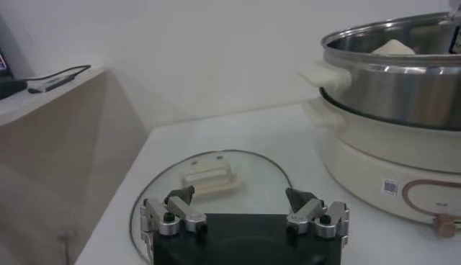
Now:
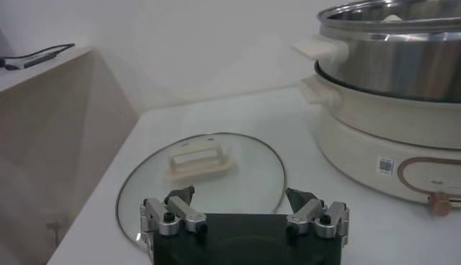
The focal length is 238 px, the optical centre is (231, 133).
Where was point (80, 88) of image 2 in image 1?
[94, 106]
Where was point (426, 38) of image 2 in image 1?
[424, 71]
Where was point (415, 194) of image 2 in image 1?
[420, 215]
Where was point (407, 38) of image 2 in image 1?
[406, 70]
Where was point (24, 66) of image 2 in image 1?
[46, 90]
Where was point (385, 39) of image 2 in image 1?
[385, 70]
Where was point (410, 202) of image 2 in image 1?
[416, 222]
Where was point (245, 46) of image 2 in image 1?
[252, 65]
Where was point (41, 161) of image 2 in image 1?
[55, 175]
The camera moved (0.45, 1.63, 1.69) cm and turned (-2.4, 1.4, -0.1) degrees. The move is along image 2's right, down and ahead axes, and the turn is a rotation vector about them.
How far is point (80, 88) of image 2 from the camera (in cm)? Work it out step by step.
Same point in image 1: (94, 106)
Lens distortion: small
Corrected for the turn = (94, 106) rotated by (2.4, -1.4, 0.1) degrees = (85, 95)
Shift in y = 95 - 88 = 7 px, too small to triangulate
Depth by eye ~ 66.0 cm
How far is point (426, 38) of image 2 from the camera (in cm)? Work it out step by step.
Same point in image 1: (424, 71)
Lens distortion: small
Corrected for the turn = (424, 71) rotated by (2.4, -1.4, 0.1) degrees = (417, 62)
Shift in y = 62 - 38 = 24 px
Pixels from centre = 62 - 133 = -71 px
Depth = (focal length * move down - pixels from centre * move ahead) / shift = (238 * 1.63 - (-71) * 1.69) / 24 = (387.94 - (-119.99)) / 24 = 507.93 / 24 = 21.2 cm
